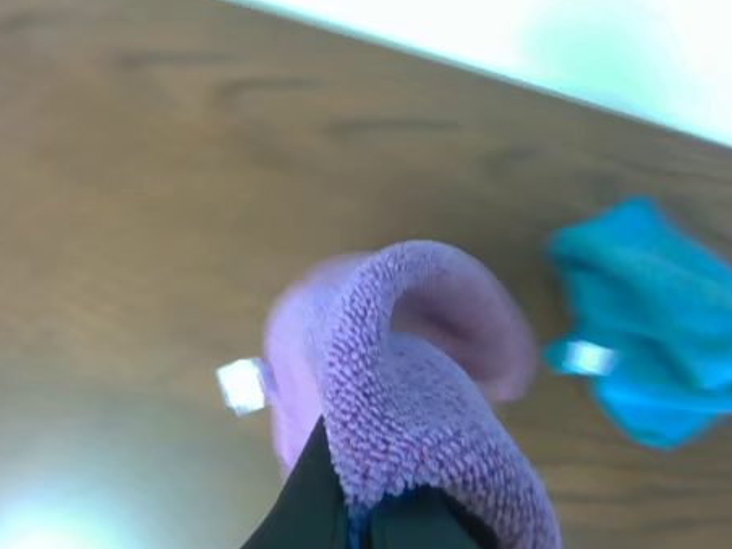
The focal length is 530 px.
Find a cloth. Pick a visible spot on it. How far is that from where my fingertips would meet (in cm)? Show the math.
Where the fingertips would meet: pixel (348, 451), depth ~ 9.5 cm
Cloth: pixel (680, 347), depth ~ 35.8 cm
Forward = object depth - fingertip depth = 35.8 - 9.5 = 26.3 cm
Right of the fingertips ~ 22.7 cm
Down from the fingertips ~ 2.6 cm
Distance = sqrt(forward**2 + right**2 + down**2) = sqrt(26.3**2 + 22.7**2 + 2.6**2) = 34.8 cm
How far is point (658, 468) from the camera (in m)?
0.380
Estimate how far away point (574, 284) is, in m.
0.407
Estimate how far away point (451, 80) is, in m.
0.471
